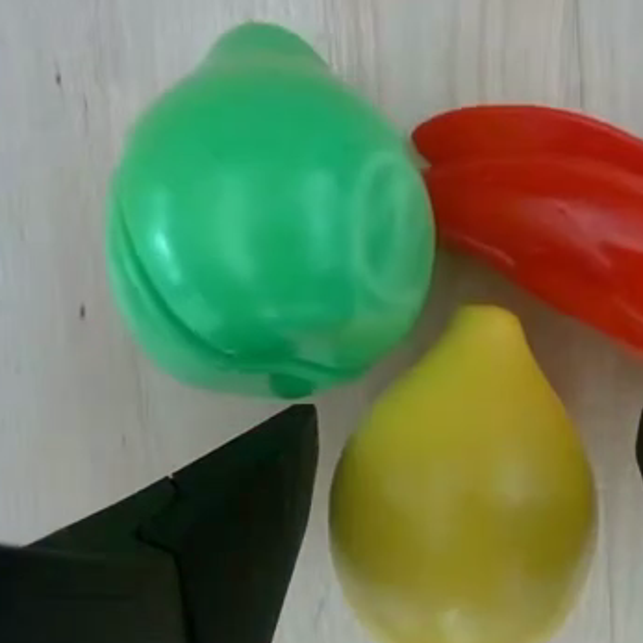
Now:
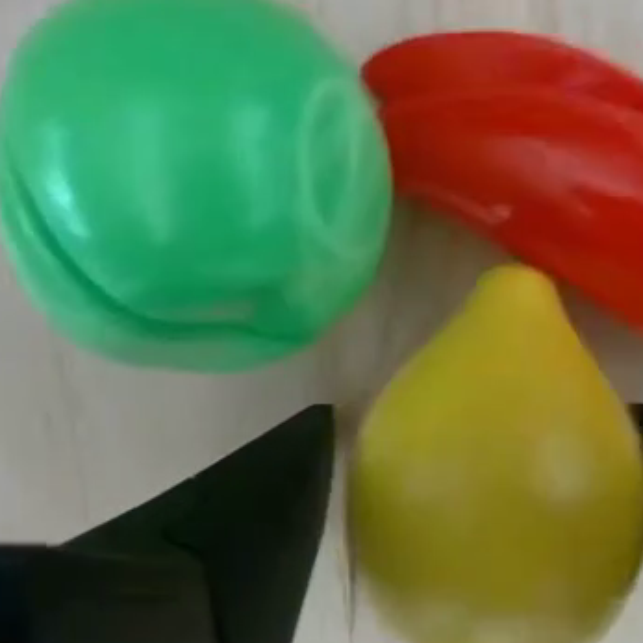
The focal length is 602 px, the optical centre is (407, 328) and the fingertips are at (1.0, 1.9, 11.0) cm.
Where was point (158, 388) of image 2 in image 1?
[224, 409]
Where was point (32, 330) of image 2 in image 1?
[117, 356]
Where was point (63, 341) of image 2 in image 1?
[149, 367]
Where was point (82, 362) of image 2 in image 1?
[161, 384]
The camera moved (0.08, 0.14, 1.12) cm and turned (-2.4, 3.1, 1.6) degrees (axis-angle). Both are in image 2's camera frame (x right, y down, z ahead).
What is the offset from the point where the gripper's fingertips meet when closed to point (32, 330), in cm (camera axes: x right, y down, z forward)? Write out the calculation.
In image 1: (117, 356)
Lens distortion: small
Without the rotation = (117, 356) rotated by (2.4, -3.1, -1.6) degrees = (77, 340)
Parallax in x = 77 − 32 = 45 px
Pixels from centre = 77 − 407 = -330 px
Depth = (focal length × move right − pixels from centre × move ahead) / parallax = (602 × 0.08 − (-330) × 1.12) / 45 = (48.16 − (-369.6)) / 45 = 417.76 / 45 = 9.3 cm
Right of the camera = (x − centre x) × depth / focal length = (32 − 407) × 9.3 / 602 = -5.8 cm
Down from the camera = (y − centre y) × depth / focal length = (330 − 328) × 9.3 / 602 = 0.0 cm
Offset = (right, down, depth) − fingertips = (-5.8, 0.0, 9.3) − (1.0, 1.9, 11.0) = (-6.8, -1.9, -1.7) cm
Would closing now pinch that exact spot? no
